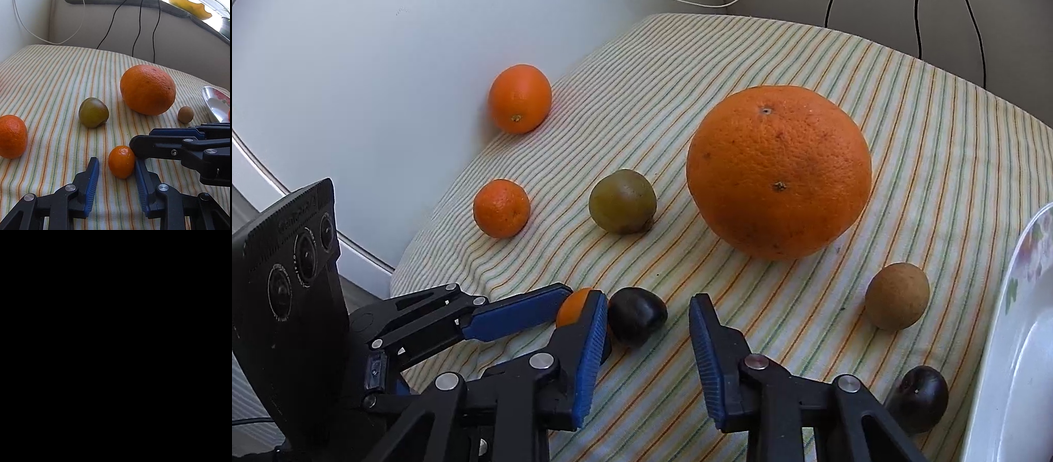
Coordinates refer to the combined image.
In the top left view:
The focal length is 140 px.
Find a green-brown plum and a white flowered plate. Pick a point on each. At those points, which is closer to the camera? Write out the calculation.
Green-brown plum: pixel (93, 113), depth ≈ 13.5 cm
White flowered plate: pixel (218, 105), depth ≈ 24.9 cm
Comparison: 13.5 < 24.9
Closer: green-brown plum
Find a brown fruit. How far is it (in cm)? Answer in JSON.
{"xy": [186, 115], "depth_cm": 18.1}
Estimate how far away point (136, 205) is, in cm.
10.0
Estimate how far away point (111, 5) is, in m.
0.317
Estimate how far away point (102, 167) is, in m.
0.120
